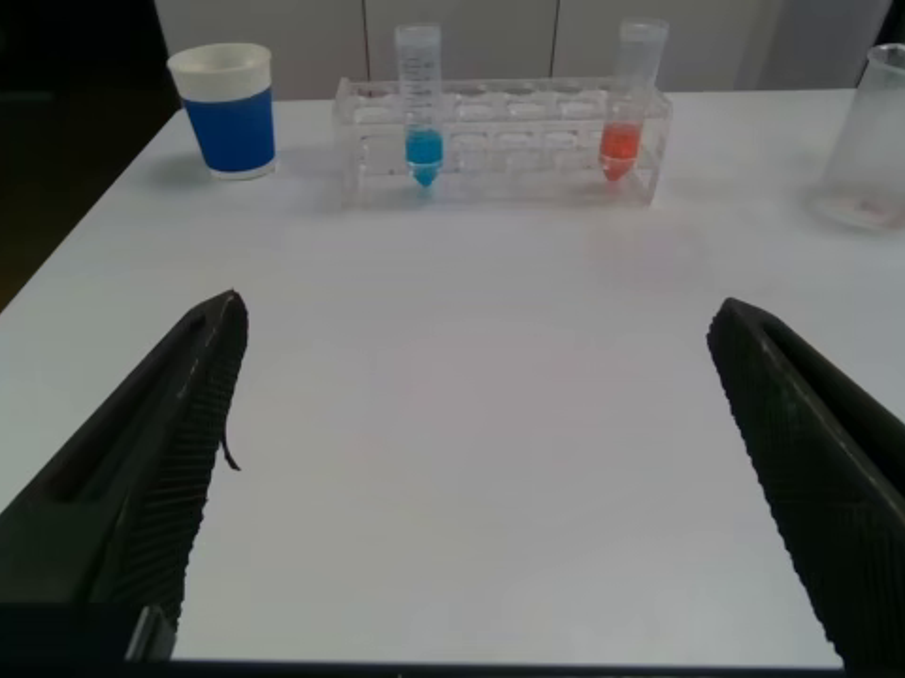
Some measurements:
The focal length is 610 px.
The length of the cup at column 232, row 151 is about 11 cm.
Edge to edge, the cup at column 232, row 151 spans 6 cm.
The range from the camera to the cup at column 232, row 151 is 49 cm.
